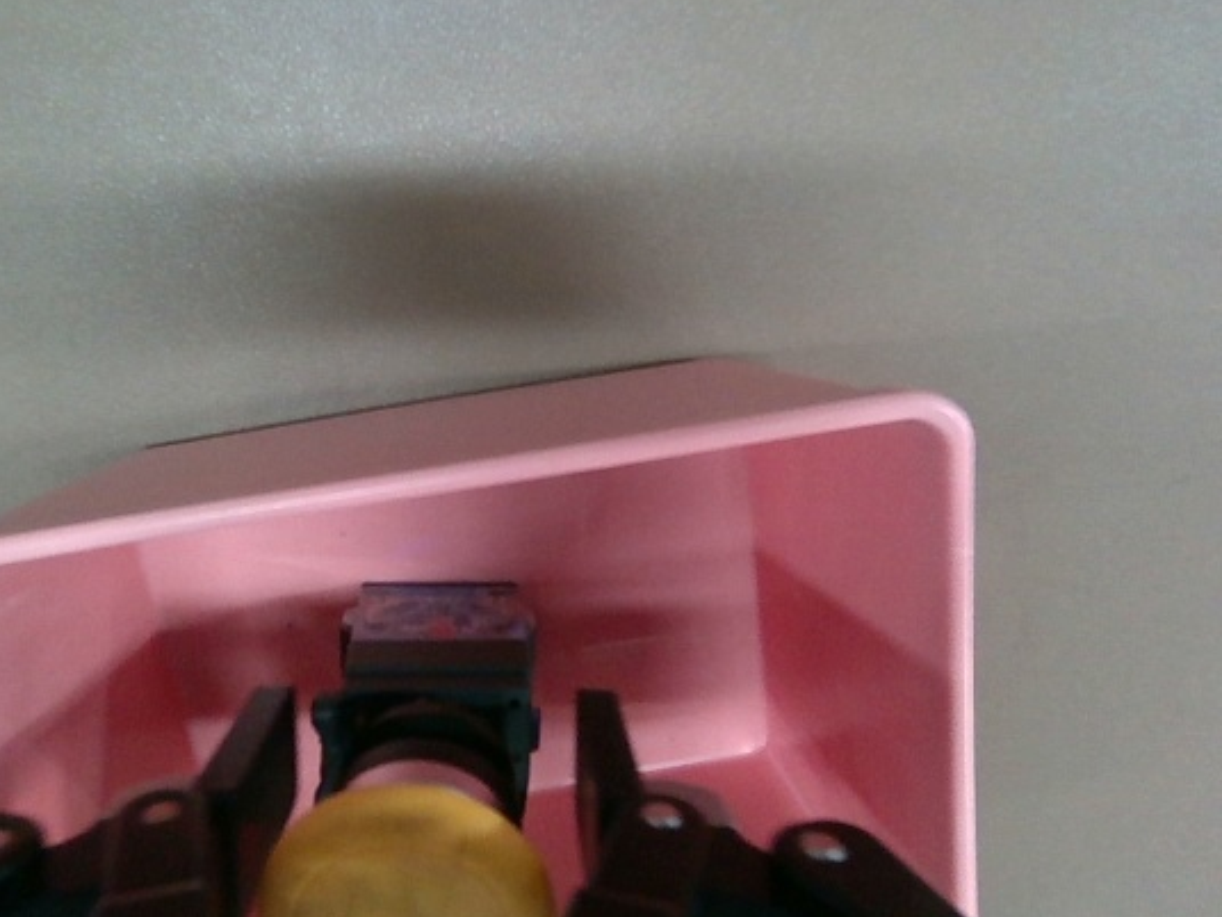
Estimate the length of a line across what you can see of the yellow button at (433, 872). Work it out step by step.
Real span ≈ 3.5 cm
Edges: (265, 872), (543, 872)
Span in the image = 543 - 265 = 278 px
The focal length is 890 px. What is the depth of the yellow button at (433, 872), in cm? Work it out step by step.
Depth = focal length * real span / span in the image = 890 * 3.5 / 278 = 11.2 cm
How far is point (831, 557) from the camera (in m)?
0.16
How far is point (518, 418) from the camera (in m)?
0.15
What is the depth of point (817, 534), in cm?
16.4
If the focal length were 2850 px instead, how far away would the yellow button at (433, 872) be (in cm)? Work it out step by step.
Depth = focal length * real span / span in the image = 2850 * 3.5 / 278 = 35.9 cm
